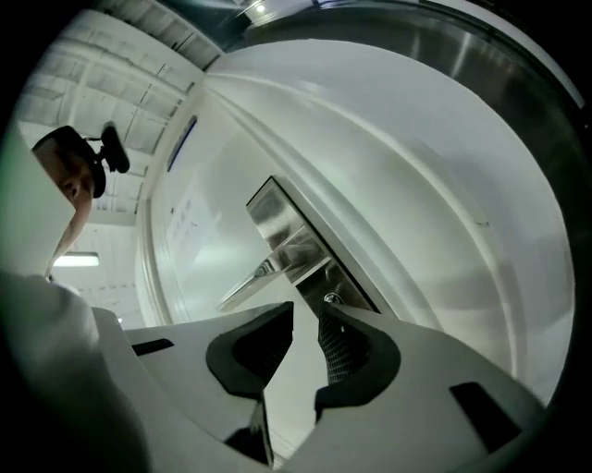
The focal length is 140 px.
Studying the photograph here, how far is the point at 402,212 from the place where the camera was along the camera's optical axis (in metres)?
0.100

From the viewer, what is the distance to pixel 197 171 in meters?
0.326

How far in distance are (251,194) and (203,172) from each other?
216 mm

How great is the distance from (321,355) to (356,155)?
10.12 inches

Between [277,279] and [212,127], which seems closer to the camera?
[277,279]

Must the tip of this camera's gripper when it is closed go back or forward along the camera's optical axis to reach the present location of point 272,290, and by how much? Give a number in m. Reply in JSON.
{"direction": "forward", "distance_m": 0.097}

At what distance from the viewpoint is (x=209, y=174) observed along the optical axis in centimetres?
29.4

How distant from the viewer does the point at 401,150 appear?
0.307 feet

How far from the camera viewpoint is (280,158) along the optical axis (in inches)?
6.40

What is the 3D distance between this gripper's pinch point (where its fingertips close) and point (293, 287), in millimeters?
84

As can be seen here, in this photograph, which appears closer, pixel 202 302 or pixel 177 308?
pixel 202 302

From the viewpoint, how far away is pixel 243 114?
202 millimetres

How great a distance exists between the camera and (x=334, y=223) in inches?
5.26

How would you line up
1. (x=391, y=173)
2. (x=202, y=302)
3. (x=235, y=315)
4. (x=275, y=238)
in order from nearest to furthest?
1. (x=235, y=315)
2. (x=391, y=173)
3. (x=275, y=238)
4. (x=202, y=302)

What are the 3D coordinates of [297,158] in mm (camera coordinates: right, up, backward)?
(-2, 88, -149)

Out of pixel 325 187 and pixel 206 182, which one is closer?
pixel 325 187

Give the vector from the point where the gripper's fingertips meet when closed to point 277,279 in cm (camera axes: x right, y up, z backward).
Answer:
(-2.6, -1.3, -9.4)

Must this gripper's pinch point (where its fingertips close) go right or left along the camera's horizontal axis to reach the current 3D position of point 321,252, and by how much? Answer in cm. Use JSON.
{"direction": "right", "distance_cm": 3.3}

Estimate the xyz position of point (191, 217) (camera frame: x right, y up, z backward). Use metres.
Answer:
(-0.292, 0.047, -0.322)

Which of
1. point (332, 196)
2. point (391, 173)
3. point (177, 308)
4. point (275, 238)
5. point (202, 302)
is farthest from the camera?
point (177, 308)

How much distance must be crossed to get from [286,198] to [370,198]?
0.112 metres

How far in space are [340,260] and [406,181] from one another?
0.104 metres

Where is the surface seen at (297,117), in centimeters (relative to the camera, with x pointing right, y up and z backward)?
(-0.2, 14.6, -14.4)

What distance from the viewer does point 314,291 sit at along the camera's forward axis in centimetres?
16.0

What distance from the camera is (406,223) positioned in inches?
3.91

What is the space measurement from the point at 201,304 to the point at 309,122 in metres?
0.438

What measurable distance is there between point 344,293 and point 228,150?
0.351 m
